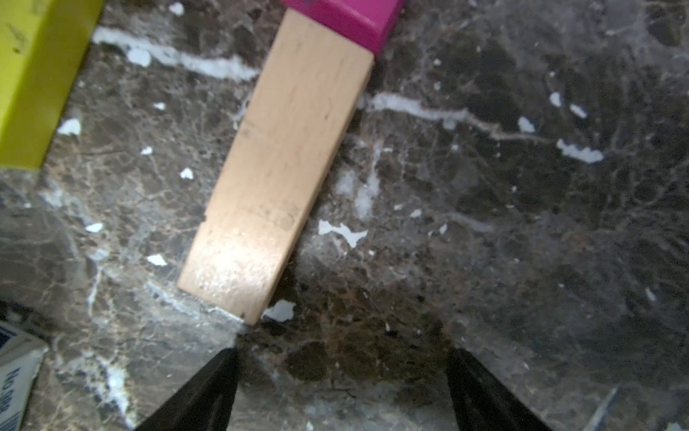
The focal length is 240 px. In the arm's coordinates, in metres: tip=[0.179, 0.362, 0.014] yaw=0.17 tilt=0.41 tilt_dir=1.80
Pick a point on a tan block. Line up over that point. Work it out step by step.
Tan block: pixel (276, 167)
Spot straight below the gripper: (342, 356)
Offset right in the picture ≈ -0.021 m
Offset up in the picture ≈ 0.067 m
Picture right, in the arm's axes = (cos(yaw), sin(yaw)) = (cos(0.17), sin(0.17)) = (0.986, 0.169)
Picture up, in the arm's axes = (-sin(yaw), cos(yaw)) = (-0.169, 0.986)
Move = offset right × picture right + offset up × picture up = -0.021 × (0.986, 0.169) + 0.067 × (-0.169, 0.986) = (-0.032, 0.063) m
Target = tip + move = (0.179, 0.362) + (-0.032, 0.063) = (0.147, 0.425) m
Length of the move = √((-0.032)² + 0.063²) = 0.071 m
Already lined up (within 0.02 m)? 0.071 ≥ 0.02, so no
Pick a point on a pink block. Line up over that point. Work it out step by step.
Pink block: pixel (346, 18)
Spot straight below the gripper: (342, 356)
Offset right in the picture ≈ 0.001 m
Offset up in the picture ≈ 0.109 m
Picture right, in the arm's axes = (cos(yaw), sin(yaw)) = (cos(0.17), sin(0.17)) = (0.986, 0.169)
Picture up, in the arm's axes = (-sin(yaw), cos(yaw)) = (-0.169, 0.986)
Move = offset right × picture right + offset up × picture up = 0.001 × (0.986, 0.169) + 0.109 × (-0.169, 0.986) = (-0.017, 0.108) m
Target = tip + move = (0.179, 0.362) + (-0.017, 0.108) = (0.162, 0.470) m
Length of the move = √((-0.017)² + 0.108²) = 0.109 m
Already lined up (within 0.02 m)? 0.109 ≥ 0.02, so no
